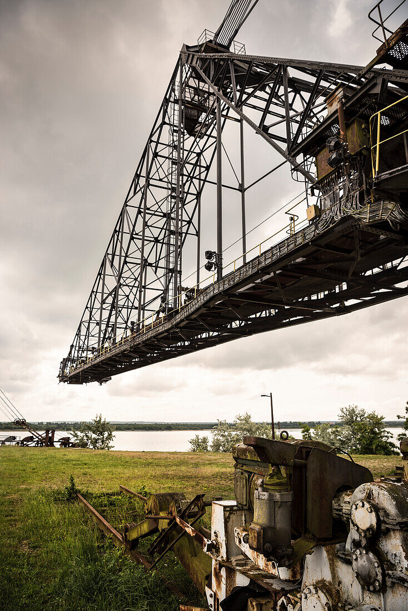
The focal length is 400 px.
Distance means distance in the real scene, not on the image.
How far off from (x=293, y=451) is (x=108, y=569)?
525cm

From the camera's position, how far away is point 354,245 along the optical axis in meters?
12.2

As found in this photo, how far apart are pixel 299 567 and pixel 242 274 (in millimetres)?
12406

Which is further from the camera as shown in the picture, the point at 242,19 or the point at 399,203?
the point at 242,19

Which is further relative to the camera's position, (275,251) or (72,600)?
(275,251)

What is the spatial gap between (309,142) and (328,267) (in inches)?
175

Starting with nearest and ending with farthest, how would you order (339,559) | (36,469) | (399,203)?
1. (339,559)
2. (399,203)
3. (36,469)

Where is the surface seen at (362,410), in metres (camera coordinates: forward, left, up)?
(47.31, -18.81, -12.49)

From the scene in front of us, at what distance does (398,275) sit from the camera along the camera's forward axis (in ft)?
45.4

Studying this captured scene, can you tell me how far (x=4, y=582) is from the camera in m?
6.60

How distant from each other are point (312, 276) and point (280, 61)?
34.0 ft

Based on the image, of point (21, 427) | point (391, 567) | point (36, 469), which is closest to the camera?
point (391, 567)

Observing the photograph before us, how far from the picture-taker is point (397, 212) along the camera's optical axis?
381 inches

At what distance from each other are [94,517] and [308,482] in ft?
27.9

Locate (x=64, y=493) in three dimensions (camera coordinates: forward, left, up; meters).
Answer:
(12.77, 4.47, -6.02)

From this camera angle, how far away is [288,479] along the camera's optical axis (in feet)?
11.4

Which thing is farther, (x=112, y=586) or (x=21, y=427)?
(x=21, y=427)

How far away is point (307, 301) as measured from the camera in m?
16.9

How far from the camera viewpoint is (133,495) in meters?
12.1

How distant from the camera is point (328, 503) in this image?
10.5ft

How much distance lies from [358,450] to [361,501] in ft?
129

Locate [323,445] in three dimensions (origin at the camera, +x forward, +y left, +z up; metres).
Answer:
(4.79, -1.44, -1.68)

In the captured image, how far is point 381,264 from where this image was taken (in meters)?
13.8
